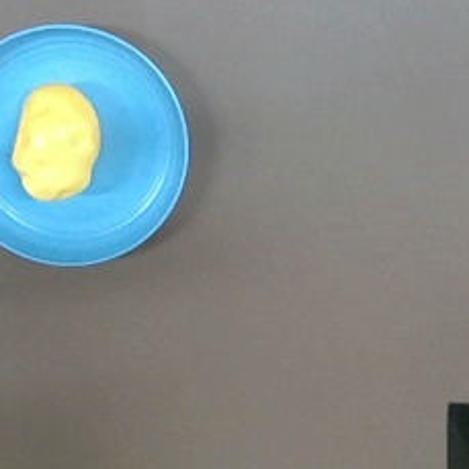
<question>Would placing the yellow potato require more free space than placing the plate at pixel (101, 224)?</question>
<answer>no</answer>
<question>Taking min over x of the image's centre point and the yellow potato, which would be picked, the centre or the object?</question>
<answer>the object</answer>
